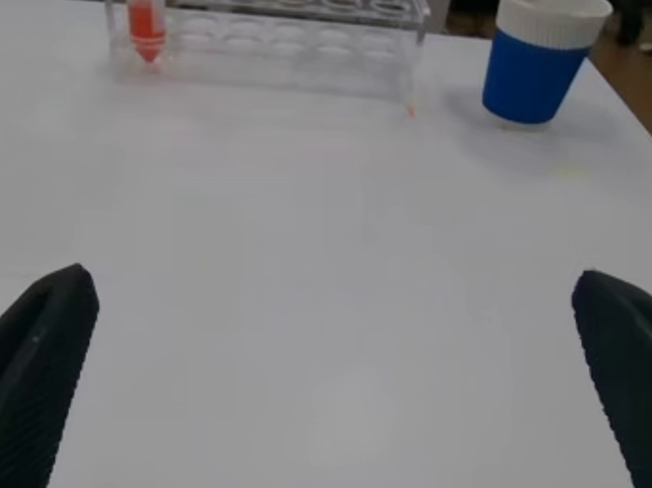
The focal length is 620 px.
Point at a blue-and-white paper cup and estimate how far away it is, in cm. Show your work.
Position in the image: (546, 39)
Opposite edges: (527, 125), (554, 10)
Size in the image = sqrt((554 - 527)^2 + (125 - 10)^2) = 118 px
True size ≈ 8.6 cm
Depth = focal length * true size / size in the image = 620 * 8.6 / 118 = 45.2 cm
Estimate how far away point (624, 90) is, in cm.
238.6
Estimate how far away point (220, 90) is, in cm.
49.5
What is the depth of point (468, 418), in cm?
28.5
